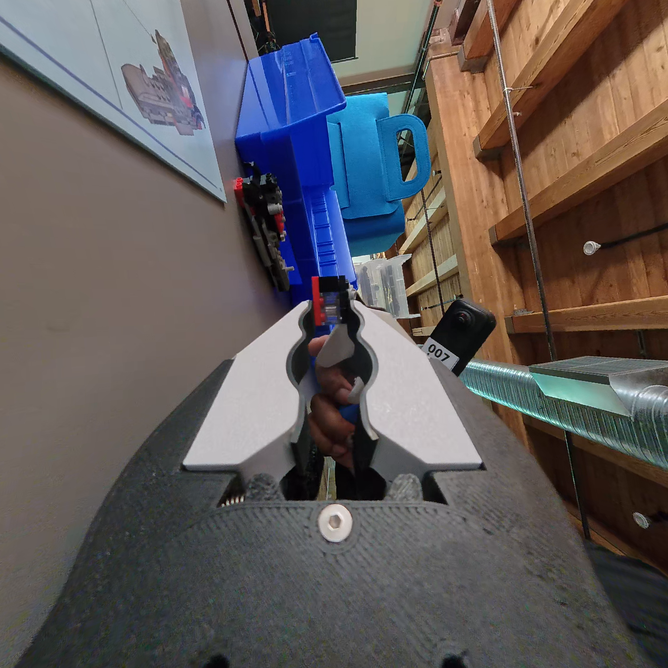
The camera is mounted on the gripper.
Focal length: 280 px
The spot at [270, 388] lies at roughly 0.08 m from the camera.
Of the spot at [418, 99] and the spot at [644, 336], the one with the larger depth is the spot at [418, 99].
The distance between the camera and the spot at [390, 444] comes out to 0.07 m.
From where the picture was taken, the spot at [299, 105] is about 0.26 m away.
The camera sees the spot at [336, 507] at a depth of 0.05 m.
